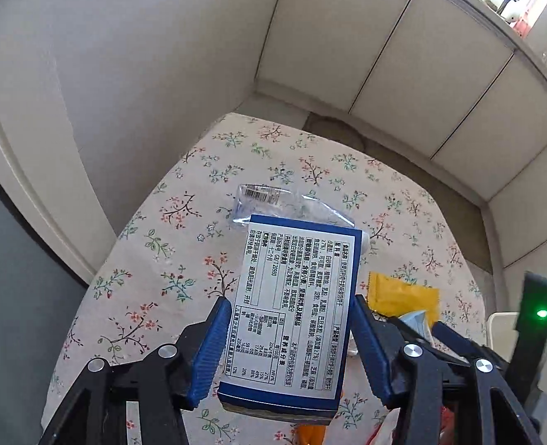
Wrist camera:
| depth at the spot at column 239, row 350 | 0.101 meters |
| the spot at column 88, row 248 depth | 0.245 meters |
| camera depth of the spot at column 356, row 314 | 0.098 meters |
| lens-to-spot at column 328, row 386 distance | 0.091 meters |
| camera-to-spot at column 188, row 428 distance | 0.188 meters |
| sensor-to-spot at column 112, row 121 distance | 0.340 meters |
